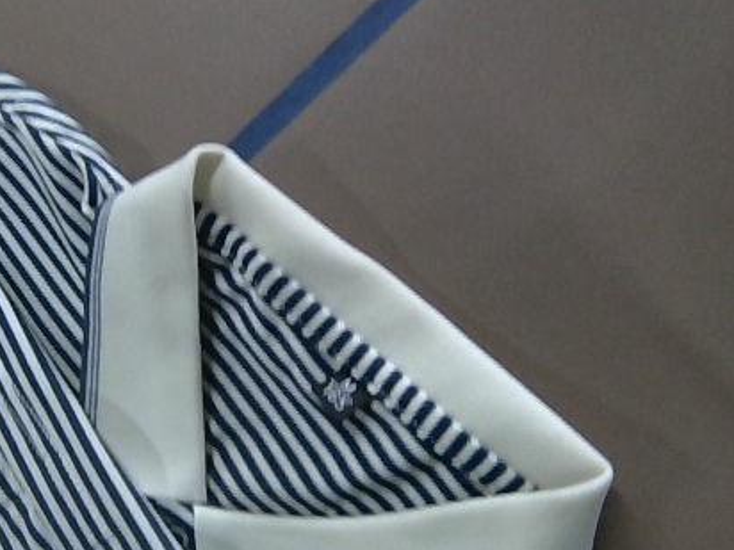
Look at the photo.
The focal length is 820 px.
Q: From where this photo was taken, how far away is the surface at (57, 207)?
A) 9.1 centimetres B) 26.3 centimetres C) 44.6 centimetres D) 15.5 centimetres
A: B)
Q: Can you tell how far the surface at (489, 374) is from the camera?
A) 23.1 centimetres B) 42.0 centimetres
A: A)
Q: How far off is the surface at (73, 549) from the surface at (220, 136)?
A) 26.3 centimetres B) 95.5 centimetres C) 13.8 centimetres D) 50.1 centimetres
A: C)
